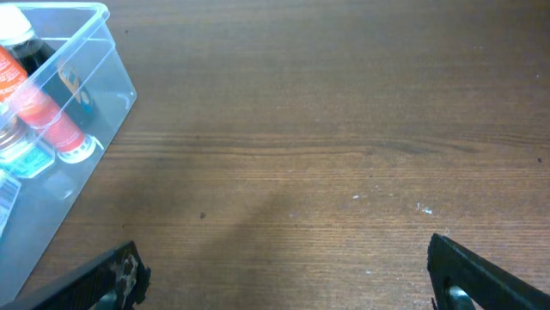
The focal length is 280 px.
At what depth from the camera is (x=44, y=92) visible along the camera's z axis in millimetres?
202

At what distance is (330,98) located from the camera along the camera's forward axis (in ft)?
1.026

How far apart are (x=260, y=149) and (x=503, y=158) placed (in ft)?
0.730

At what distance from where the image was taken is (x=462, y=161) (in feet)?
0.823

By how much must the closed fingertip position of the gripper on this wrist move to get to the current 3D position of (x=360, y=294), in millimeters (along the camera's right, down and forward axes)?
(60, 61, 94)

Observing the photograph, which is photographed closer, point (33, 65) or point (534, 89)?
point (33, 65)

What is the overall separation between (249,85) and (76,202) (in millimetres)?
213

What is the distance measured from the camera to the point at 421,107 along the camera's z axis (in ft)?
0.974

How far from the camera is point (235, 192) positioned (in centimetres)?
24.4

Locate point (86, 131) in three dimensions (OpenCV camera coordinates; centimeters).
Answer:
(-17.1, -2.1, 25.4)

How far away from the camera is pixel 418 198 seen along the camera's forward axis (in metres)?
0.231

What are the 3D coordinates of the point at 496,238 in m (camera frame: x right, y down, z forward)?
(0.168, 0.064, 0.207)

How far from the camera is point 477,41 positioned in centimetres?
36.7

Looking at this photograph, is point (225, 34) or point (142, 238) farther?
point (225, 34)

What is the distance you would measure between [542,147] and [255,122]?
27.2cm

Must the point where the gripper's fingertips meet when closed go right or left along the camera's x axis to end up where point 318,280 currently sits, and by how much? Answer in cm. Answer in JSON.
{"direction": "right", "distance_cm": 3.3}

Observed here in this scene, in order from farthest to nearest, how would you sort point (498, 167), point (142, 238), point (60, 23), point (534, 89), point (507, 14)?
1. point (507, 14)
2. point (534, 89)
3. point (60, 23)
4. point (498, 167)
5. point (142, 238)

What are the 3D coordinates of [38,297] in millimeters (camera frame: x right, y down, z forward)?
(-51, 31, 61)

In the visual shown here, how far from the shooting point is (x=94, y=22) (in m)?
0.243

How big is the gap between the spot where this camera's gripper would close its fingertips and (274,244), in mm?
124

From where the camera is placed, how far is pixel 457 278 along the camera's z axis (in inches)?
2.88

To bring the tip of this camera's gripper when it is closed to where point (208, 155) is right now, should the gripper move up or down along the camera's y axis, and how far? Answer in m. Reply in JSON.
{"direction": "up", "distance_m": 0.034}

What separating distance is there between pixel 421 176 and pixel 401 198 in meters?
0.031

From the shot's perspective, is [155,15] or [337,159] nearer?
[337,159]

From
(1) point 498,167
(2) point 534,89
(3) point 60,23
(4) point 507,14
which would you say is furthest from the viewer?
(4) point 507,14

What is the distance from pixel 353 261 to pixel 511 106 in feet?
0.812

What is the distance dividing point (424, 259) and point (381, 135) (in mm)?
202
